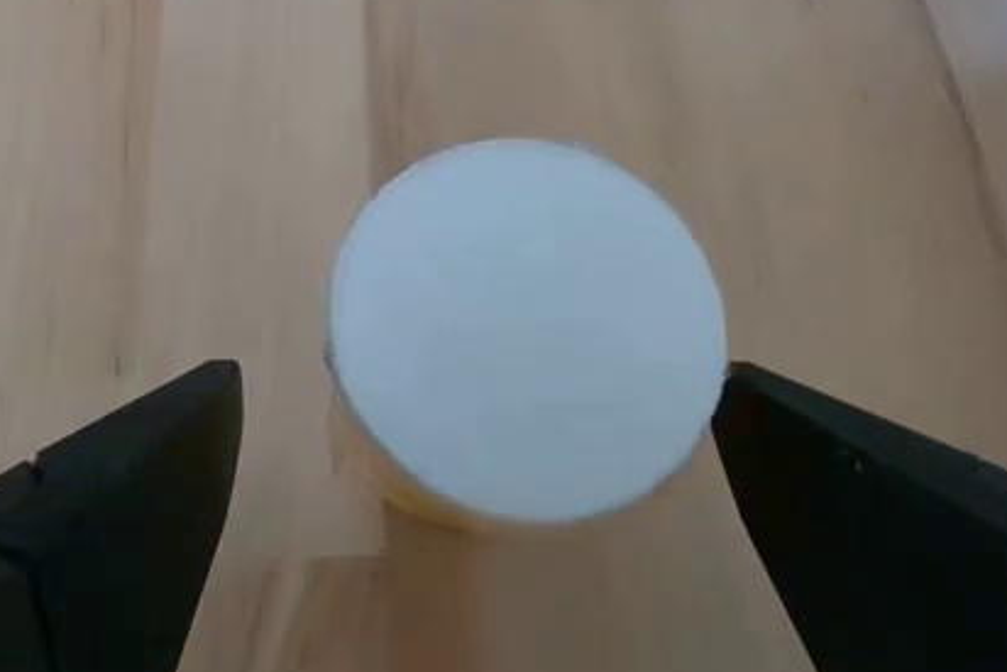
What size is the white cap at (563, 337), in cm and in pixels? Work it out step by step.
Physical size ≈ 4.3 cm
Endpoints: (328, 337), (724, 337)
Size in pixels = 724 - 328 = 396 px
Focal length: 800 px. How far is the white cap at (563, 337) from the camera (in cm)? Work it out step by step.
Depth = focal length * physical size / size in pixels = 800 * 4.3 / 396 = 8.7 cm
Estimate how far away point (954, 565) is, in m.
0.066
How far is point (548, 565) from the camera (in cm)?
14.0
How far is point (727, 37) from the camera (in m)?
0.185
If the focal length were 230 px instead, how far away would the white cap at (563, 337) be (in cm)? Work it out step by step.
Depth = focal length * physical size / size in pixels = 230 * 4.3 / 396 = 2.5 cm
